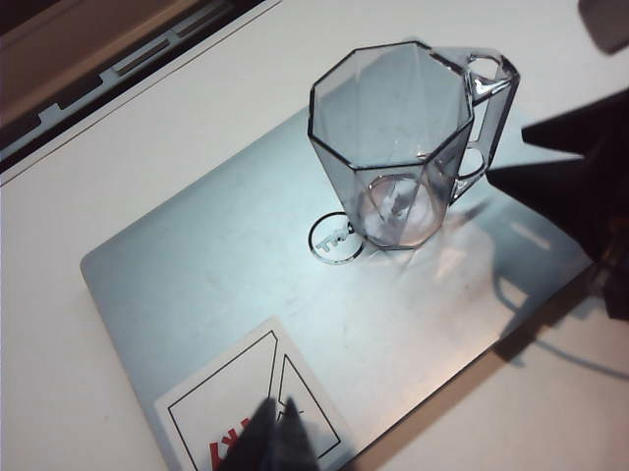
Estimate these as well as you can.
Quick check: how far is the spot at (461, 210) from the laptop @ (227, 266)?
16.2 centimetres

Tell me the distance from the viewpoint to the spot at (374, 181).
19.8 centimetres

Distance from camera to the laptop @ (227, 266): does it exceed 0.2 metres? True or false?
True

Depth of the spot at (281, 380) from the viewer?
26.5 centimetres

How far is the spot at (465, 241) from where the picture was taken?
28.3 centimetres

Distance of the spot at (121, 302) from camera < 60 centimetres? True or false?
True

